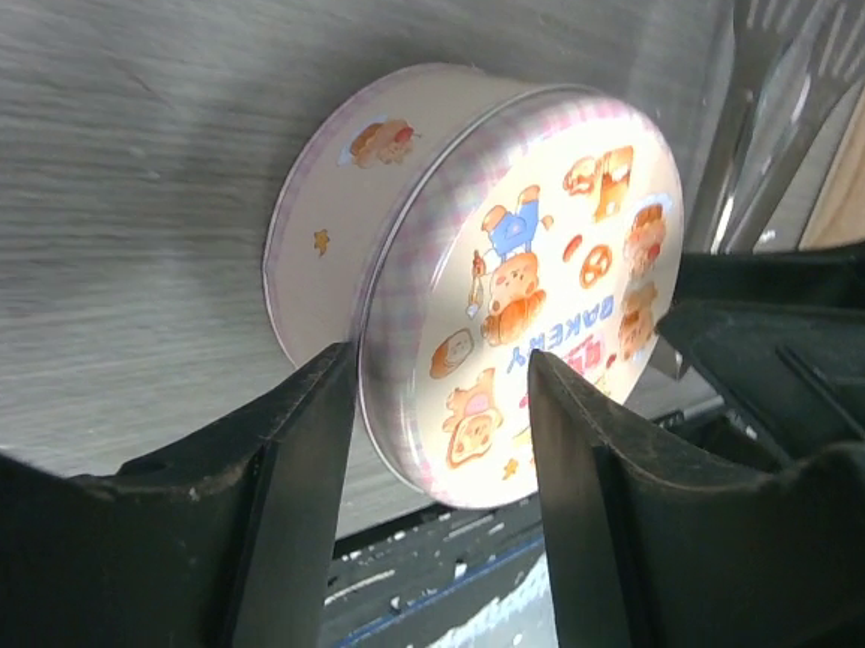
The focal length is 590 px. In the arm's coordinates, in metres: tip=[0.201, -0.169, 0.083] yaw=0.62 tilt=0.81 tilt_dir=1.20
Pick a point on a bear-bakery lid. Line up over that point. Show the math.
Bear-bakery lid: at (535, 240)
Spot straight below the gripper: (439, 358)
Gap right in the picture: about 0.032 m
Gap up in the picture: about 0.024 m
Picture right, in the arm's axes = (cos(yaw), sin(yaw)) = (cos(0.62), sin(0.62)) = (0.814, 0.581)
Picture up, in the arm's axes = (-sin(yaw), cos(yaw)) = (-0.581, 0.814)
Move = gap right * picture right + gap up * picture up = 0.032 * (0.814, 0.581) + 0.024 * (-0.581, 0.814) = (0.012, 0.038) m
Target = tip + move = (0.201, -0.169) + (0.012, 0.038) = (0.213, -0.131) m
Length of the move = sqrt(0.012^2 + 0.038^2) = 0.040 m
Lined up already (within 0.02 m)? 0.040 >= 0.02, so no
